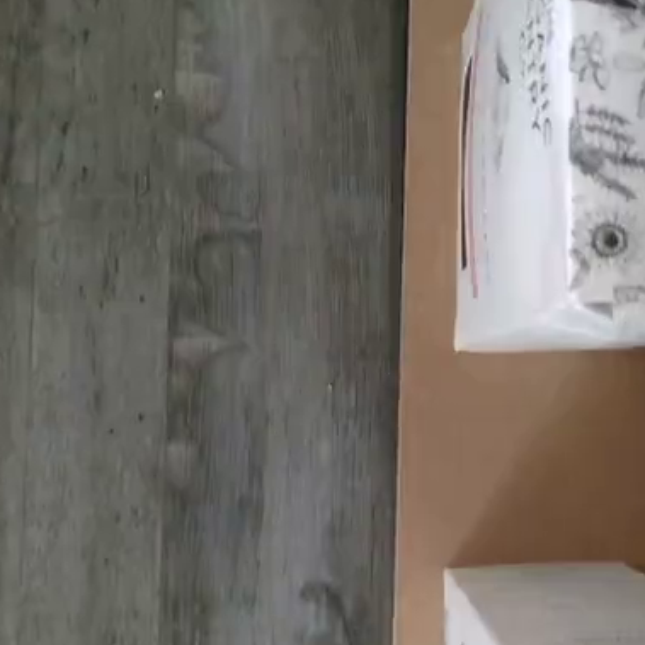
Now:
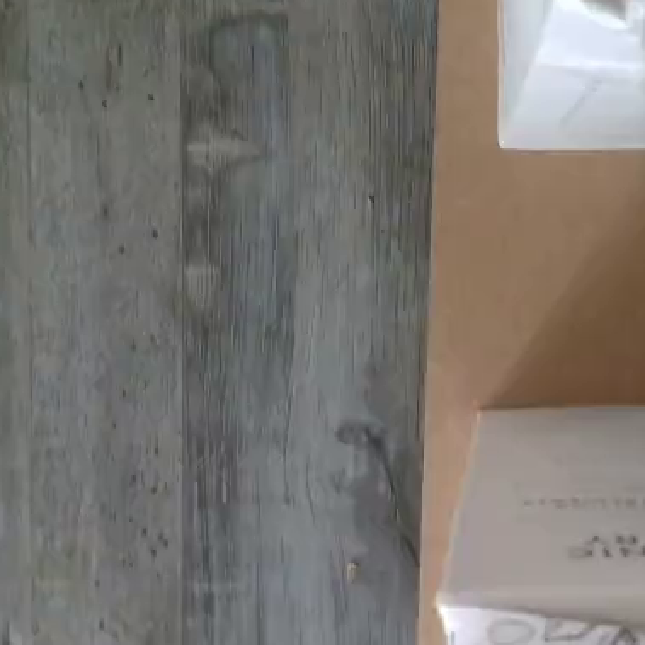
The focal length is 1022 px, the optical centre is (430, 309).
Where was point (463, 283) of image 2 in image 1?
[426, 460]
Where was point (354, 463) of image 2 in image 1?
[316, 620]
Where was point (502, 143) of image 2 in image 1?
[458, 348]
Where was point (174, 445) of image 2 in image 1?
[152, 607]
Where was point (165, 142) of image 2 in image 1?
[154, 337]
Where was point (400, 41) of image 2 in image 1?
[357, 254]
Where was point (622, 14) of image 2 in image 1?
[611, 317]
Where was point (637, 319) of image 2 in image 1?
[567, 487]
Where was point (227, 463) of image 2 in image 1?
[200, 623]
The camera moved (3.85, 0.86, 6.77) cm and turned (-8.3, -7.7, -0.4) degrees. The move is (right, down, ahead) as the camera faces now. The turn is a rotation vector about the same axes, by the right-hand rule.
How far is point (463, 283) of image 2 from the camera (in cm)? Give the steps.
In image 1: (426, 460)
Lens distortion: small
With the camera's turn undone = (426, 460) rotated by (8.3, 7.7, 0.4) degrees = (563, 312)
Shift in x = 563 - 463 = 100 px
Pixels from centre = 563 - 430 = 133 px
Depth = (focal length * move right - pixels from centre * move ahead) / shift = (1022 * 3.85 - 133 * 6.77) / 100 = (3934.7 - 900.41) / 100 = 3034.29 / 100 = 30.3 cm
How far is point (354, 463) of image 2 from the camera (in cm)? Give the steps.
In image 1: (316, 620)
Lens distortion: small
With the camera's turn undone = (316, 620) rotated by (8.3, 7.7, 0.4) degrees = (454, 462)
Shift in x = 454 - 354 = 100 px
Pixels from centre = 454 - 430 = 24 px
Depth = (focal length * move right - pixels from centre * move ahead) / shift = (1022 * 3.85 - 24 * 6.77) / 100 = (3934.7 - 162.48) / 100 = 3772.22 / 100 = 37.7 cm
